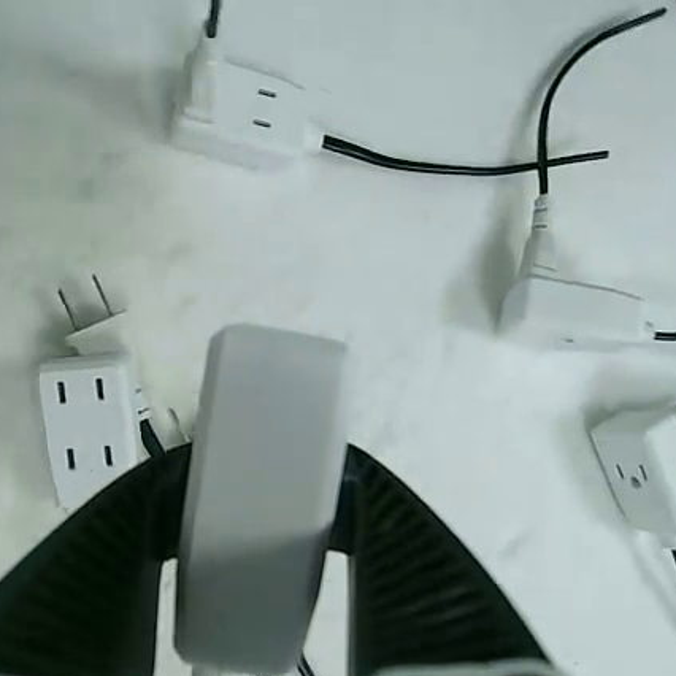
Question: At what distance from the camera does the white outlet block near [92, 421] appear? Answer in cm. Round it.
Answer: About 23 cm.

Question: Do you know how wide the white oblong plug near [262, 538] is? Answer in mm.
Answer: It's about 24 mm across.

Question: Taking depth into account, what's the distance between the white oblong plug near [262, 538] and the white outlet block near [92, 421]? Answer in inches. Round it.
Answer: Somewhere around 5 in.

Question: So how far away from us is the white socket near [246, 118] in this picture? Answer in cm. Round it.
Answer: The white socket near [246, 118] sits about 25 cm away.

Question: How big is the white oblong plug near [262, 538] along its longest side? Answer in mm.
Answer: Around 56 mm long.

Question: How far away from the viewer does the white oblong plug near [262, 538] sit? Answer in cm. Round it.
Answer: That's 11 cm.

